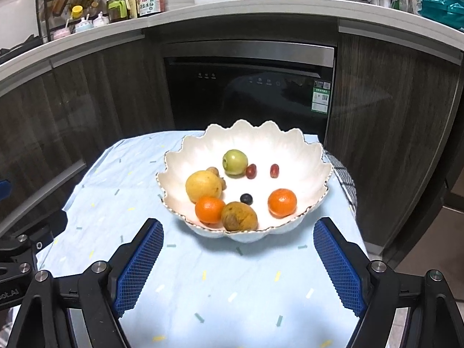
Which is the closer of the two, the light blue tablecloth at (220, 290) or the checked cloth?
The light blue tablecloth.
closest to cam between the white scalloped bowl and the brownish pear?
The brownish pear.
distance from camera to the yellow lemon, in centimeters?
33.7 centimeters.
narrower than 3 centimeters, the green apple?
Nope.
